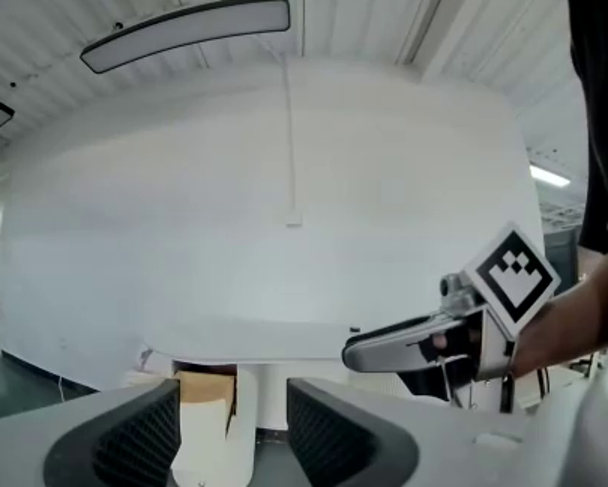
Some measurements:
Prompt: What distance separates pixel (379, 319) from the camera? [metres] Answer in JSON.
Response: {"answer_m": 1.29}

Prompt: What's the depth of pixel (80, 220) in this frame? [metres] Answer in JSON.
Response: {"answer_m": 1.17}

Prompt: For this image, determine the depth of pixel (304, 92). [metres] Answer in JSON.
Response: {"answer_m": 1.52}

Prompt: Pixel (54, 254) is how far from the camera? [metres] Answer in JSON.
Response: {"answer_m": 1.09}

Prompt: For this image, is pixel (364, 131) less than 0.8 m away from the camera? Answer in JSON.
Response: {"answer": false}

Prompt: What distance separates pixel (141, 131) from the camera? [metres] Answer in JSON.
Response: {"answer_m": 1.35}

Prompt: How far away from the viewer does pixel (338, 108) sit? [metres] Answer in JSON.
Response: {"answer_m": 1.51}

